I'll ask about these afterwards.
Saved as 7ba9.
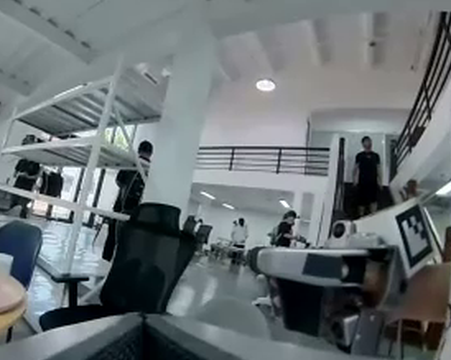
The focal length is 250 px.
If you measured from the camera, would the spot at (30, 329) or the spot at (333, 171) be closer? The spot at (30, 329), I think.
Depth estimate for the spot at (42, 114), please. I'd say 2.15 m.
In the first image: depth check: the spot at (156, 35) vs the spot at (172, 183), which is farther The spot at (156, 35), it's more distant.
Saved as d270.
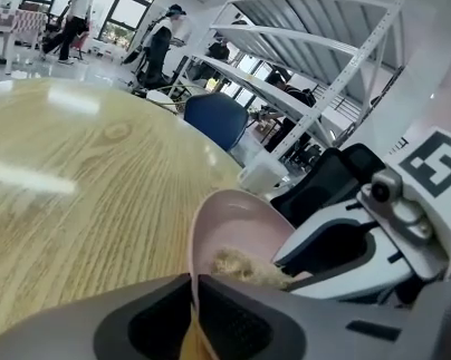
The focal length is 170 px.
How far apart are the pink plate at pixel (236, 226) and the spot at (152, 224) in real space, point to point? Just about 0.11 m.
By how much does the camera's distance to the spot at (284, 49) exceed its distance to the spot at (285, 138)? Depth difference is 0.42 m.
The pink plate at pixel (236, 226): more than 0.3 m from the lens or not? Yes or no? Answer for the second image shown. No
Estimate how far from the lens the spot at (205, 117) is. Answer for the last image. It's roughly 1.07 m from the lens.
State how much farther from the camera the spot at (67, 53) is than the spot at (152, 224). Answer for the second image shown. by 1.92 m
